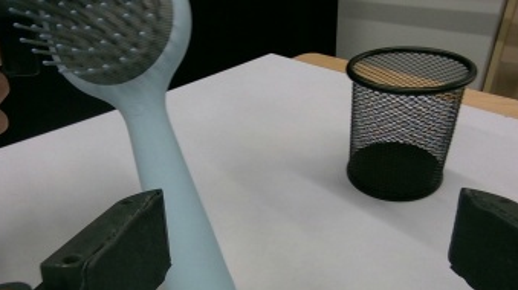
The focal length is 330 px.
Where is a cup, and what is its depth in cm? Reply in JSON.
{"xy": [405, 118], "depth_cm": 22.5}
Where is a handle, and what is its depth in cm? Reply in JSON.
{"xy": [200, 286], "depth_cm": 14.5}
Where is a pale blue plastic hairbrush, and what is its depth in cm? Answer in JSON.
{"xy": [113, 41], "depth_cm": 15.7}
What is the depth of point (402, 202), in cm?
27.0
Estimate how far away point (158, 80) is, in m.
0.164
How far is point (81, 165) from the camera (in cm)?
36.3
